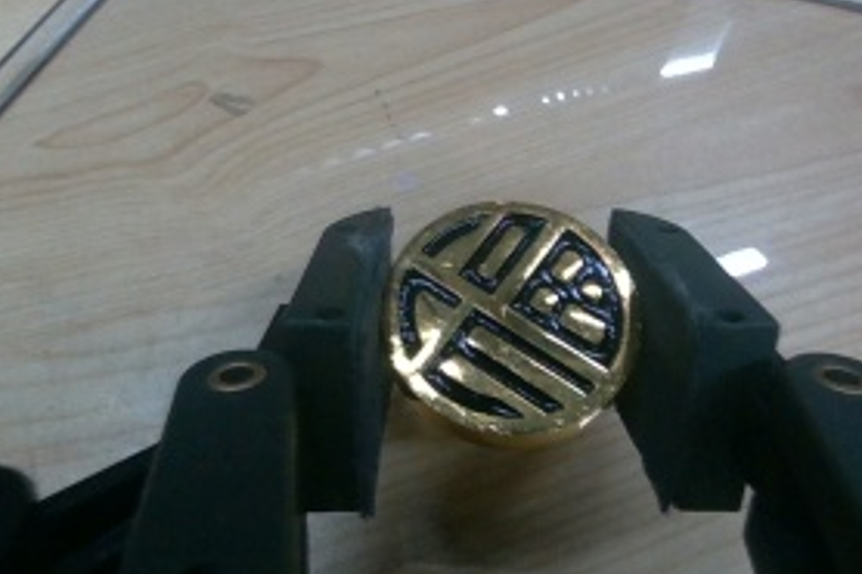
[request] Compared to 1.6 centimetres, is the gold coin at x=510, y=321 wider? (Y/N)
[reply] Y
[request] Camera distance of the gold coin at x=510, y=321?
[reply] Looks like 8.6 centimetres.
